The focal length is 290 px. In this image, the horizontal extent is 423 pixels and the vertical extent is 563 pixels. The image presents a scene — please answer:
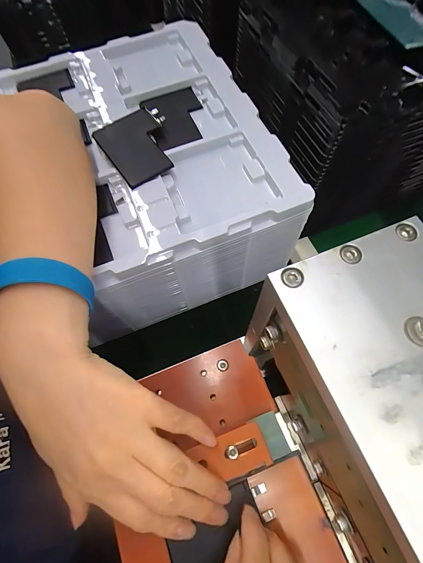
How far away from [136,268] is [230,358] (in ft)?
0.358

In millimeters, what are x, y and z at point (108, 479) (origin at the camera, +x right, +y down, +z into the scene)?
(-60, 115, 171)

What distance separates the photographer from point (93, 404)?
0.175 meters

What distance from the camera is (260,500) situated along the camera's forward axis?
20.7 centimetres

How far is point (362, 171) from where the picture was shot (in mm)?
336

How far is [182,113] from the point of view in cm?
32.4

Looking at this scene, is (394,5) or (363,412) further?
(394,5)

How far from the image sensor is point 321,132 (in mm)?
280

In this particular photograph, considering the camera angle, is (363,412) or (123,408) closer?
(363,412)

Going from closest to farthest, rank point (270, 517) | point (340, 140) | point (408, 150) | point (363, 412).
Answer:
1. point (363, 412)
2. point (270, 517)
3. point (340, 140)
4. point (408, 150)

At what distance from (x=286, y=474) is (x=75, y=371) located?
16.4 cm

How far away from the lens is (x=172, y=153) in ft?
0.958

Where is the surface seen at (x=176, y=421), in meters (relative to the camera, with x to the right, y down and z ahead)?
(-0.023, 0.091, 0.190)

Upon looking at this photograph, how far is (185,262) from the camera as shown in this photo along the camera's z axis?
0.872 ft

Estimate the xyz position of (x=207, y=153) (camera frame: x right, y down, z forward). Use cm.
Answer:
(-0.5, -13.2, 30.2)

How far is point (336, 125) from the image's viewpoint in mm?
260

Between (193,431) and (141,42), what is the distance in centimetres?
43.6

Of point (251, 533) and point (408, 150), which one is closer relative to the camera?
point (251, 533)

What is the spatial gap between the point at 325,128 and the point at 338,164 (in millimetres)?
44

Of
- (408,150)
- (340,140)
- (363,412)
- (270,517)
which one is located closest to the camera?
(363,412)

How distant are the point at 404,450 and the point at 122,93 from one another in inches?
15.02

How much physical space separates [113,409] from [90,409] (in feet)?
0.044

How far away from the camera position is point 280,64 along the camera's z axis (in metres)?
0.303
